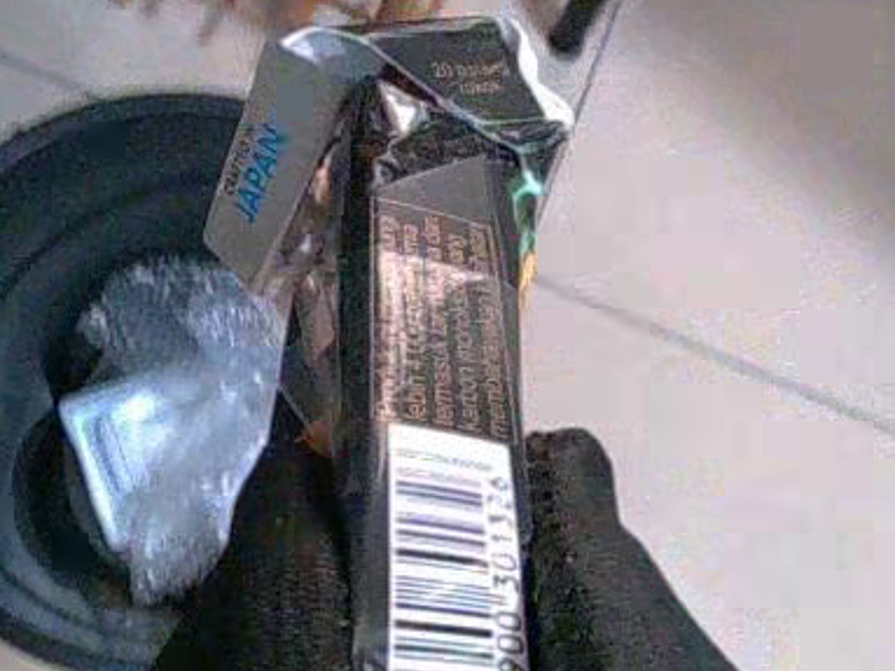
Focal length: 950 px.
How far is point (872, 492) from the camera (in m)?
0.674
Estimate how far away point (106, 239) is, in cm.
48.2
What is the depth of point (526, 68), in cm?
10.3
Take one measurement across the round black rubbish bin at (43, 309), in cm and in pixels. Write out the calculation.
Actual span ≈ 21.0 cm
Endpoints: (2, 637), (68, 115)
Span in the image = √((68 - 2)² + (637 - 115)²) = 526 px
